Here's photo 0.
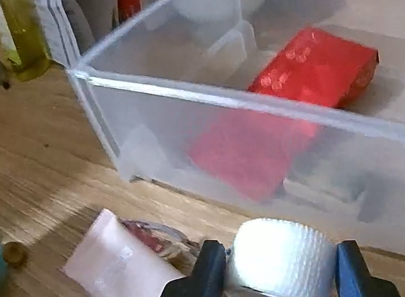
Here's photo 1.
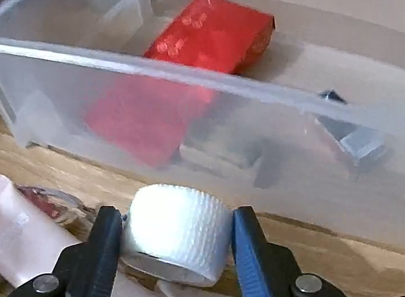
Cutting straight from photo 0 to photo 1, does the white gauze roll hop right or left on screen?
left
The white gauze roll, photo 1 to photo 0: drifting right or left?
right
